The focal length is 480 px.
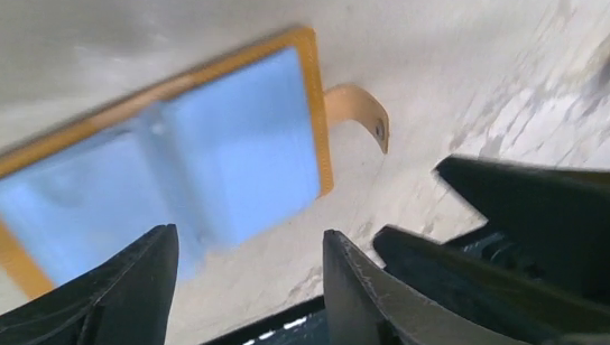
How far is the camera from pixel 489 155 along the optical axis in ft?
1.212

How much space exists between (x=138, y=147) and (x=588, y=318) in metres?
0.161

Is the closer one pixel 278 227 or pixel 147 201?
pixel 147 201

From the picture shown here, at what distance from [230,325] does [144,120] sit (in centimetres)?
16.6

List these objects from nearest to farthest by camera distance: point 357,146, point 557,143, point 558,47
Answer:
point 357,146
point 558,47
point 557,143

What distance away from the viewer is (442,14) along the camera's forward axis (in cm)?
25.8

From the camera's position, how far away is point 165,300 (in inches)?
5.01

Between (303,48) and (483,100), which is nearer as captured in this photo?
(303,48)

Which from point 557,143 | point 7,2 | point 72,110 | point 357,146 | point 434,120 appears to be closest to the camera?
point 7,2

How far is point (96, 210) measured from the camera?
7.67 inches

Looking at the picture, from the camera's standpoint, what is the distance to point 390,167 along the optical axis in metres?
0.308

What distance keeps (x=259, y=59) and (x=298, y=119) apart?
37 mm

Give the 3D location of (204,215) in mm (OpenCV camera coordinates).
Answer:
(-49, 21, 231)

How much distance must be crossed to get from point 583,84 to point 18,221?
403 millimetres

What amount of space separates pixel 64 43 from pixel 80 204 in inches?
2.55

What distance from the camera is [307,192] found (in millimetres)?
260

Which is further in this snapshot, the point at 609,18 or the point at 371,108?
the point at 609,18

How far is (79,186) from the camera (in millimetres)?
185

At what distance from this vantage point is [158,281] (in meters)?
0.118

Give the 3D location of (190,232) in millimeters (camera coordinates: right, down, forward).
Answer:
(-56, 29, 231)

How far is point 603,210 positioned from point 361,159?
0.135 m

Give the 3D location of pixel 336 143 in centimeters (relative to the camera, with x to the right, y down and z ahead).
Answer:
(1.7, -1.6, 26.8)

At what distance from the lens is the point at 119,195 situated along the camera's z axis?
0.647 feet
